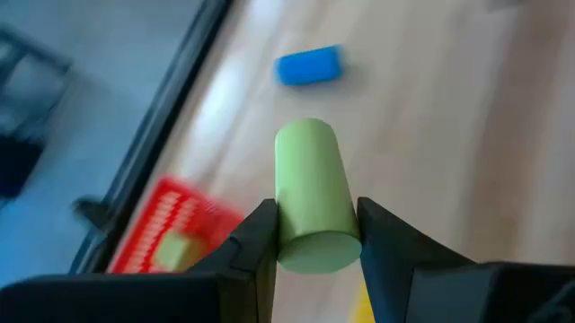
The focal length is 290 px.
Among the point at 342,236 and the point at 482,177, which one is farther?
the point at 482,177

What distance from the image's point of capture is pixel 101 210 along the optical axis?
0.352 meters

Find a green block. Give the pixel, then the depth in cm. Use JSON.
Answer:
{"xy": [176, 254], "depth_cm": 26.8}

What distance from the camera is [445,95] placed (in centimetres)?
24.6

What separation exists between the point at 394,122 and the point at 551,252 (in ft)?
0.460

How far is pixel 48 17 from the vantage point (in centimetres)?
296.4

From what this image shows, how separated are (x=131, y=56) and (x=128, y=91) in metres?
0.315

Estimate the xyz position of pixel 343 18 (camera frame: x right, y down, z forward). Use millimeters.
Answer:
(59, -159, 316)

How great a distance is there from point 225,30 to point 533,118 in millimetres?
355

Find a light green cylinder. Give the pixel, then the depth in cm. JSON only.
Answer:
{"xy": [309, 195], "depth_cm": 9.9}

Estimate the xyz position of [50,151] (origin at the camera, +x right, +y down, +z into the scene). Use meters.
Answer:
(-1.815, -0.098, 2.190)

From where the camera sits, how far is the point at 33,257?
1.861 metres

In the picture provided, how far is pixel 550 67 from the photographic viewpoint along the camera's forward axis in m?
0.220

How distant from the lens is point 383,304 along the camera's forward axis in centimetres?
7.9

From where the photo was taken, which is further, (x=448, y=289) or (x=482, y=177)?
(x=482, y=177)

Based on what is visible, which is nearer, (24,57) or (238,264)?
(238,264)

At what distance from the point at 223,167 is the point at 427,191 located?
8.03 inches

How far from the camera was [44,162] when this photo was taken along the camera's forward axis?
7.132 feet

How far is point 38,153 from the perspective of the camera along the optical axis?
2247 mm
